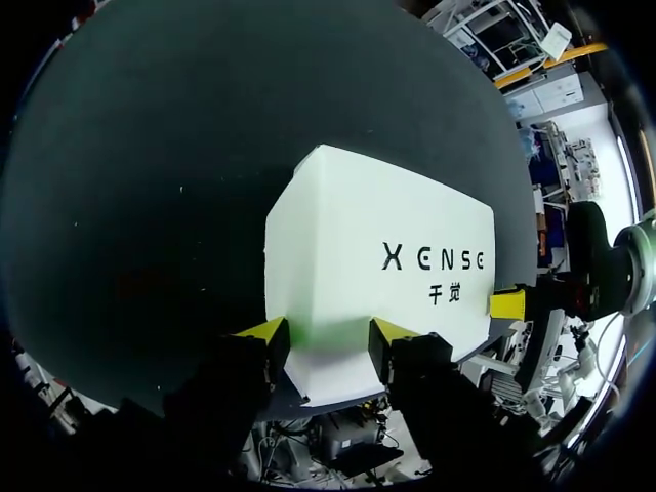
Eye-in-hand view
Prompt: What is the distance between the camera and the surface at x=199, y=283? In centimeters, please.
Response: about 11.4 centimeters

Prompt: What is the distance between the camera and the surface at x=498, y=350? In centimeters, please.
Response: about 126.7 centimeters

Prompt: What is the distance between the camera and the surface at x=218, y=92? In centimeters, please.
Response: about 12.1 centimeters

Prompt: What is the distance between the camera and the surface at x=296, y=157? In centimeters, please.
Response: about 14.3 centimeters

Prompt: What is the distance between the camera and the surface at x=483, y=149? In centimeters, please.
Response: about 26.0 centimeters

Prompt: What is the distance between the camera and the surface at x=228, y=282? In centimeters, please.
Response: about 12.2 centimeters

